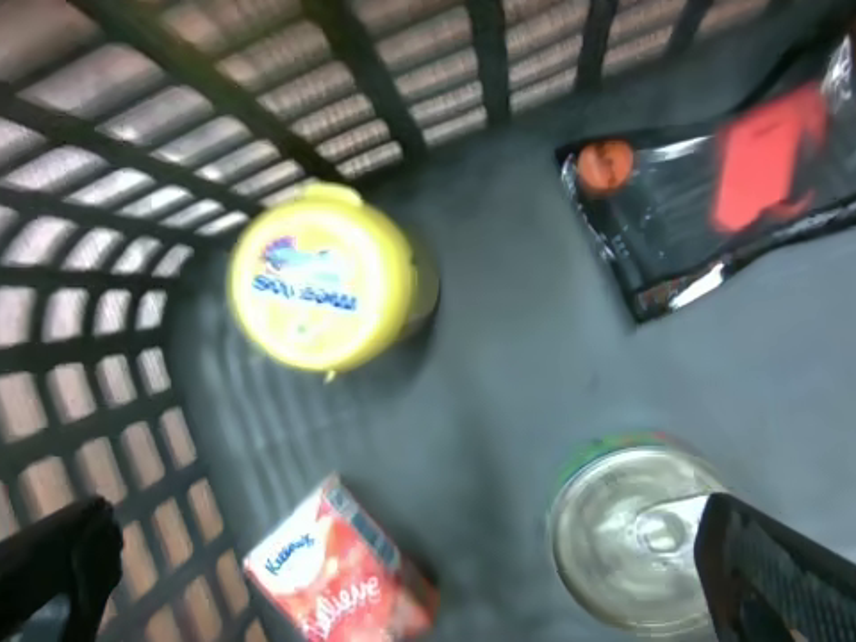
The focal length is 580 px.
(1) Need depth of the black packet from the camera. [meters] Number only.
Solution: 0.217
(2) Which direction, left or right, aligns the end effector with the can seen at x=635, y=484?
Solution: right
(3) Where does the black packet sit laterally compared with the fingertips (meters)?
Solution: right: 0.164
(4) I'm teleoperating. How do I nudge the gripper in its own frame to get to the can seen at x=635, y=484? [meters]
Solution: right: 0.086, then down: 0.079, then forward: 0.099
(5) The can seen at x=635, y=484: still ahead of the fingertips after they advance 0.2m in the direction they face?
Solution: No.
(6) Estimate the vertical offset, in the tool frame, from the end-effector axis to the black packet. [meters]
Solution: up: 0.038
